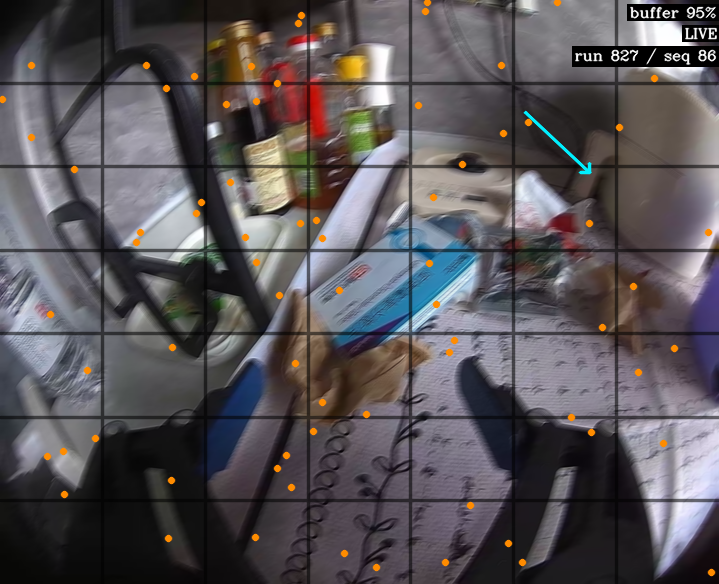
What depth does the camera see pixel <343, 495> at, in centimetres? 11.4
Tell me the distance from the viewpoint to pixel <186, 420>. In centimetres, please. 6.5
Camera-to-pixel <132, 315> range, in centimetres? 18.7
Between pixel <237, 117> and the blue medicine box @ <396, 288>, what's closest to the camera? blue medicine box @ <396, 288>
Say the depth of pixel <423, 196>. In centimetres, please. 27.5
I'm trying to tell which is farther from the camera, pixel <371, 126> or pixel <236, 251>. pixel <371, 126>
